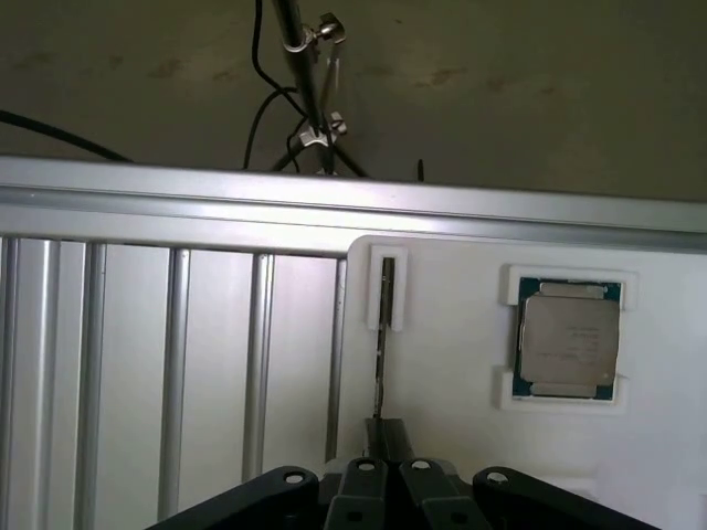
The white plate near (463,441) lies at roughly 199 millimeters from the camera.
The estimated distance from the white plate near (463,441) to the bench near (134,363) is 158 millimeters.
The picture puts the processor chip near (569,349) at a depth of 187 millimeters.
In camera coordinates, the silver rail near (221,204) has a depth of 205 millimeters.
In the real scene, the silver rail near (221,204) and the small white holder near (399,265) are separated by 90 millimeters, point to point.
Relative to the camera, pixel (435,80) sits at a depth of 1055 millimeters.
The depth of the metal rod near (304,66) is 411 millimeters.
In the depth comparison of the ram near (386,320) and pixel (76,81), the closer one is the ram near (386,320).
